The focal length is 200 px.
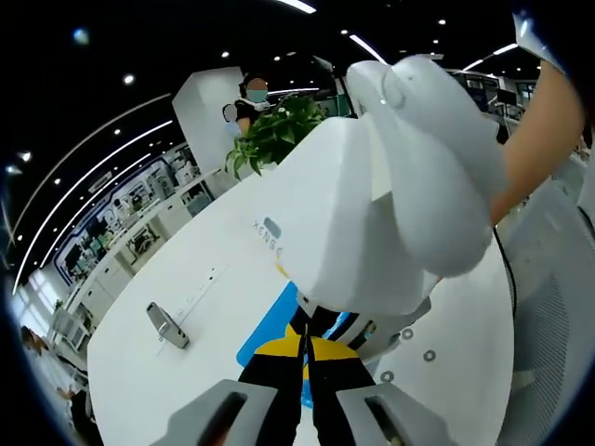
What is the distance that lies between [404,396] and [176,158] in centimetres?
571.4

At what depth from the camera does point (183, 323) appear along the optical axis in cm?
32.8

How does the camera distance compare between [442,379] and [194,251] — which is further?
[194,251]

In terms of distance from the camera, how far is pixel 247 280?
38.2cm

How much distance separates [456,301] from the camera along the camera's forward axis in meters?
0.205

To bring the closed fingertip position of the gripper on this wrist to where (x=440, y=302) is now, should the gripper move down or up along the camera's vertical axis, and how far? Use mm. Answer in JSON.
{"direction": "down", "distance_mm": 27}

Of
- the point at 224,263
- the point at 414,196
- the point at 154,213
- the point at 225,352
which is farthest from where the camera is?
the point at 154,213

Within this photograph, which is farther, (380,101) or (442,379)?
(442,379)

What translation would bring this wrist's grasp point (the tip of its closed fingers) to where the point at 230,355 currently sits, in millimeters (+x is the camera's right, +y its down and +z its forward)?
(-126, 122, 135)

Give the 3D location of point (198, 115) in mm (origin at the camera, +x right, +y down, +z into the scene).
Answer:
(-1681, -1910, 2206)

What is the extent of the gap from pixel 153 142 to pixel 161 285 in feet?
17.408

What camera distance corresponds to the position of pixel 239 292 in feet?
1.187

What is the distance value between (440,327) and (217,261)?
0.503m

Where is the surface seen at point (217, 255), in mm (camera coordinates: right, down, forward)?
(-253, 41, 503)

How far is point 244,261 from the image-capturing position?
0.439 m

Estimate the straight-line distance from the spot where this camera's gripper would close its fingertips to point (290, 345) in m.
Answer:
0.025

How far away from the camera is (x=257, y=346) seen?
0.695 ft

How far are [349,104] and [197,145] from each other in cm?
253.0

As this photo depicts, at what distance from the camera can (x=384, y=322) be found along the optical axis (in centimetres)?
9.4

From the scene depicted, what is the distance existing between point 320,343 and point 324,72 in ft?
7.149

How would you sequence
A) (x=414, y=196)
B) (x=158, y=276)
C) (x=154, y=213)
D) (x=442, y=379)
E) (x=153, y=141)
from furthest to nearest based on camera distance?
(x=153, y=141) → (x=154, y=213) → (x=158, y=276) → (x=442, y=379) → (x=414, y=196)

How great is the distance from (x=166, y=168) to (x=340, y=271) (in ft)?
18.705

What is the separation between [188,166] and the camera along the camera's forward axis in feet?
9.036

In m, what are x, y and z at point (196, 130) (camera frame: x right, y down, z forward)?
(-1.806, -1.777, 2.432)

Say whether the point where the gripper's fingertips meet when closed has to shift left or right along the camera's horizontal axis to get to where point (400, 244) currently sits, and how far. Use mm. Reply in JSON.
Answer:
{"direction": "right", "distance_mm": 19}

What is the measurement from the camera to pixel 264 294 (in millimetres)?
339

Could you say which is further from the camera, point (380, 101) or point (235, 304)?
point (235, 304)
